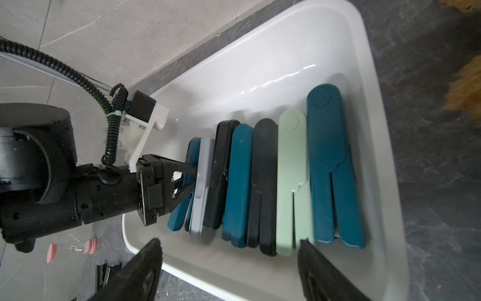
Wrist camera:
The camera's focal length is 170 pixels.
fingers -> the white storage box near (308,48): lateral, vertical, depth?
In the tool frame, the white storage box is offset from the fingertips by 7.9 cm right, 9.9 cm up and 14.2 cm forward.

